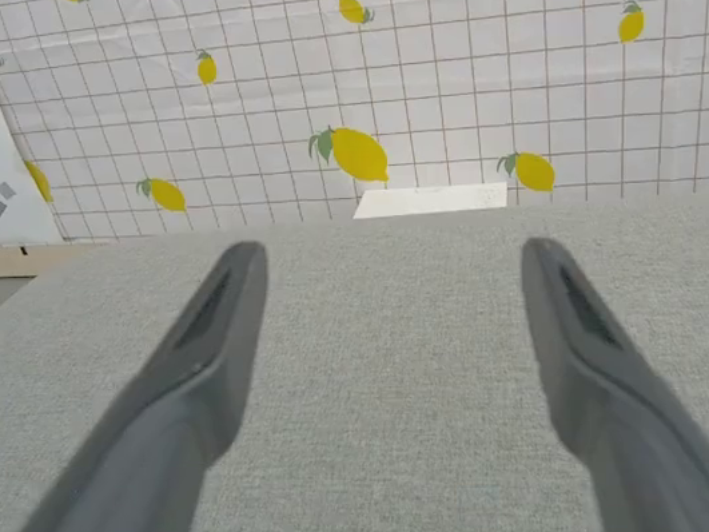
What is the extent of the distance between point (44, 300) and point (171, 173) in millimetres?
644

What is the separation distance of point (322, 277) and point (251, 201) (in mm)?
708

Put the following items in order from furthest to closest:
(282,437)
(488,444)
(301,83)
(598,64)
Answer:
(301,83), (598,64), (282,437), (488,444)

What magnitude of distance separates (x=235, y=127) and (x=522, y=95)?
44.0cm

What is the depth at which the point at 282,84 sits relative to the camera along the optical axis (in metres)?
0.968

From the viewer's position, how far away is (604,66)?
866 mm

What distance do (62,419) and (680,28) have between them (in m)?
0.836

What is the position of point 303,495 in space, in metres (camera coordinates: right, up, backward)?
(-0.021, -0.091, -0.272)

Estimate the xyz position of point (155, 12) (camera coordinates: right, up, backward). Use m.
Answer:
(-0.295, 0.373, -0.944)

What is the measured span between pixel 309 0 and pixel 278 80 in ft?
0.425

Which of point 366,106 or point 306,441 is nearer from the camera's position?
point 306,441

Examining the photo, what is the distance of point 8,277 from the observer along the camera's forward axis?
4.303ft

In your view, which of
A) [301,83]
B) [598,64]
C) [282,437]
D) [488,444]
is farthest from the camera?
[301,83]

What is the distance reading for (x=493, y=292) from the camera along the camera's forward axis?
364 mm

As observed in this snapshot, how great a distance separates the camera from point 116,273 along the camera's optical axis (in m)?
0.489

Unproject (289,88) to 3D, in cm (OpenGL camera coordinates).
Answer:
(-10.1, 26.6, -97.0)

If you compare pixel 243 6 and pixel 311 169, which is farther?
pixel 311 169

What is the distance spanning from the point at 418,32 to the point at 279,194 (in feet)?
1.149

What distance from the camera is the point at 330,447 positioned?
11.37 inches

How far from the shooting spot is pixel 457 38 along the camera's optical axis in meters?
0.883

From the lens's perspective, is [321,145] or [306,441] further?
[321,145]

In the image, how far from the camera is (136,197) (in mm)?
1134

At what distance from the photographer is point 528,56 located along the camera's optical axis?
878mm
